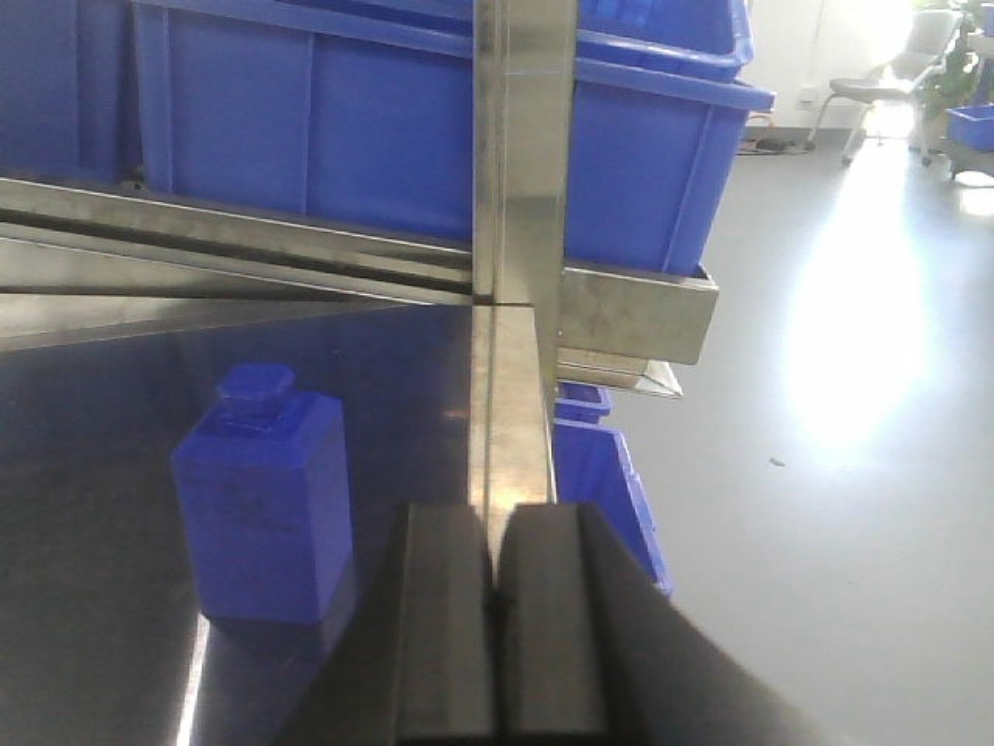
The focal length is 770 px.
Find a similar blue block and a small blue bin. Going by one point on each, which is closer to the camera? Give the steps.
Similar blue block: at (260, 473), depth ~ 25.4 cm
Small blue bin: at (64, 47), depth ~ 59.2 cm
Depths: 25.4 < 59.2
Answer: similar blue block
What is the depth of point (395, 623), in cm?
8.7
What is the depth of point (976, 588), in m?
1.41
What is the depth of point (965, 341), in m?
2.35
